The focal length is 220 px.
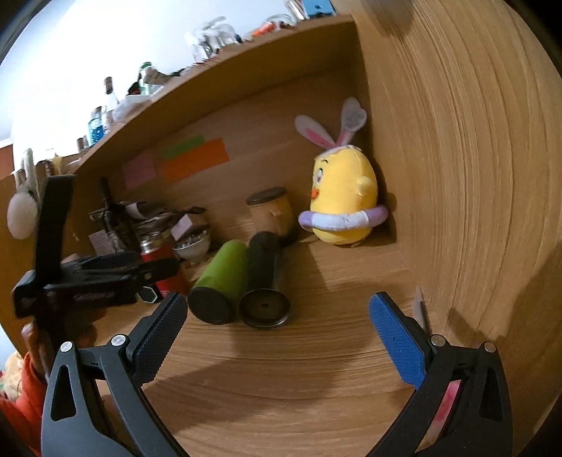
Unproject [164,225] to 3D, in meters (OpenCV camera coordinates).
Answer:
(-0.290, -0.019, 0.509)

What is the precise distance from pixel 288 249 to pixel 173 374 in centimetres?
32.4

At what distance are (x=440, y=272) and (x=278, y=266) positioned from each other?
0.212m

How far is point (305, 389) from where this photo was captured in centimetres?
16.0

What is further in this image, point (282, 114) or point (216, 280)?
point (282, 114)

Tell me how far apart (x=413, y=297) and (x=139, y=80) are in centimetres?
72.9

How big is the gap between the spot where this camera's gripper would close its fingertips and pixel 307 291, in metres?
0.188

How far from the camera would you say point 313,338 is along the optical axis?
21.8 cm

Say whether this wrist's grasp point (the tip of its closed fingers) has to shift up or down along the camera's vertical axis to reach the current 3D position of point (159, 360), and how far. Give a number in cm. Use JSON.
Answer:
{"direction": "down", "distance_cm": 1.8}

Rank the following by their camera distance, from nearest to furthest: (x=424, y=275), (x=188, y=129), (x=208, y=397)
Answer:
1. (x=208, y=397)
2. (x=424, y=275)
3. (x=188, y=129)

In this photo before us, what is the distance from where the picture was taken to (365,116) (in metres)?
0.317

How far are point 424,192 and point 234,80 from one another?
1.126 ft

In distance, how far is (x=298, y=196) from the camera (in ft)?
1.662

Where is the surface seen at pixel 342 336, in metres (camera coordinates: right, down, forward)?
(0.072, 0.112, 0.209)

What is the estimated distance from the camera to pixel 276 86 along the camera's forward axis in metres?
0.404

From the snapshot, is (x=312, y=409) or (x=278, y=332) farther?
(x=278, y=332)

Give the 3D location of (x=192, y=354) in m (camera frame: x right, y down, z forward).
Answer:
(-0.109, 0.157, 0.234)

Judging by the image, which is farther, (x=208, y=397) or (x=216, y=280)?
(x=216, y=280)

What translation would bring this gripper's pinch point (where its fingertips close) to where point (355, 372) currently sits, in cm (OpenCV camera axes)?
(7.3, 9.3, 3.2)

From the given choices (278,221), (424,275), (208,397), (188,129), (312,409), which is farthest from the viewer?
(188,129)

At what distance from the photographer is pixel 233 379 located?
189 millimetres

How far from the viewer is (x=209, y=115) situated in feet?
1.518

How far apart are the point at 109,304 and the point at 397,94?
0.328 meters

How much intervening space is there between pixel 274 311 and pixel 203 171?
0.420 meters

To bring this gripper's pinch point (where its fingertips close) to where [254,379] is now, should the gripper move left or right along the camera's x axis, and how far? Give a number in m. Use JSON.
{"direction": "left", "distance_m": 0.023}

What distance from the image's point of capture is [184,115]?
1.284 feet

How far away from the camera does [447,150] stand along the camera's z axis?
0.117 metres
